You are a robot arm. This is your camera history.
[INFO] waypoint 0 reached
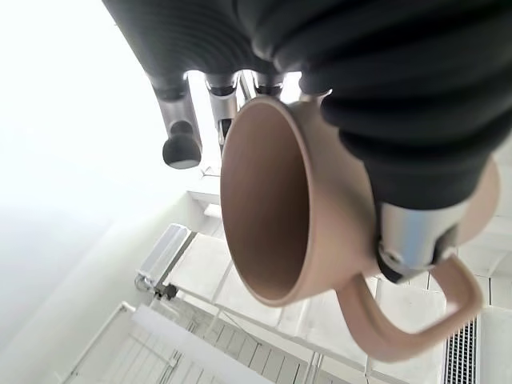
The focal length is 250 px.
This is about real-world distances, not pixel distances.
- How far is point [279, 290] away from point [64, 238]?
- 160.9 cm
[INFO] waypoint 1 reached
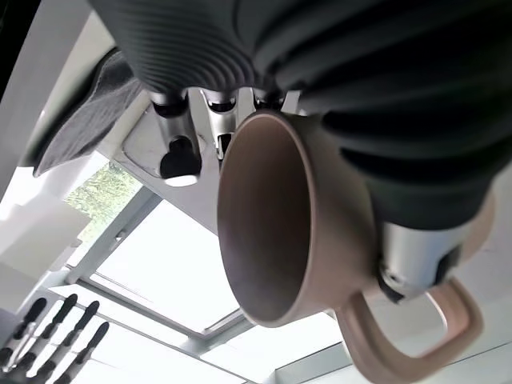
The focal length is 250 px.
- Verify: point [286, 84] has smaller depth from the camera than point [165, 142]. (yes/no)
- yes
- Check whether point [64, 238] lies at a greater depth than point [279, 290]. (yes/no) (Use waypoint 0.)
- yes
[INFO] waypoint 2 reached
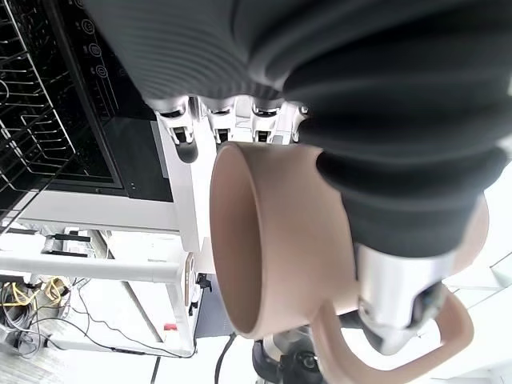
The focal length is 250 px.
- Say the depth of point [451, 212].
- 6.3 cm
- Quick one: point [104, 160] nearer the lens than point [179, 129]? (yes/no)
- no
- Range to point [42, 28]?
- 36.0 cm
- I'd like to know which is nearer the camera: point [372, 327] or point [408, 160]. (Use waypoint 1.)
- point [408, 160]
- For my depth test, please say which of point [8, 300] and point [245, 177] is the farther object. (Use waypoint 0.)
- point [8, 300]
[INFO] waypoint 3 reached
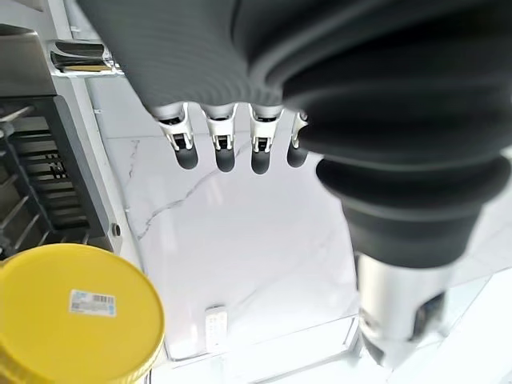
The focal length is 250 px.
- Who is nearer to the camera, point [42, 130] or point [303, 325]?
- point [42, 130]
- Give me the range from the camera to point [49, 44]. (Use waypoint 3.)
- 28.0 cm
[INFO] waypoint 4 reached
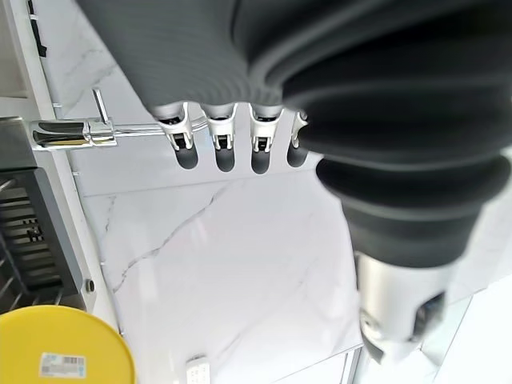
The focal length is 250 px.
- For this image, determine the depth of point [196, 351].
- 82.4 cm
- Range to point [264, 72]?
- 6.9 cm
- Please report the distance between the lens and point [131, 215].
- 57.5 cm
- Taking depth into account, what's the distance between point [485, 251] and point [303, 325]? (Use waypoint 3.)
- 86.8 cm
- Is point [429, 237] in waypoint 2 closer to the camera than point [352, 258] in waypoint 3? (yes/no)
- yes
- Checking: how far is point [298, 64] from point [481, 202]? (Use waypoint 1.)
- 5.7 cm
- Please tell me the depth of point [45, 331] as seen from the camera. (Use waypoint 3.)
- 20.6 cm
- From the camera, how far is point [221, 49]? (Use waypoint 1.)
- 7.3 cm
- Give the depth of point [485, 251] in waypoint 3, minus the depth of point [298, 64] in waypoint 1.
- 104.7 cm
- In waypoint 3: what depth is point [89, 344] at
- 22.3 cm
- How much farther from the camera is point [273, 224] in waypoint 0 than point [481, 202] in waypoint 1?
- 9.2 cm
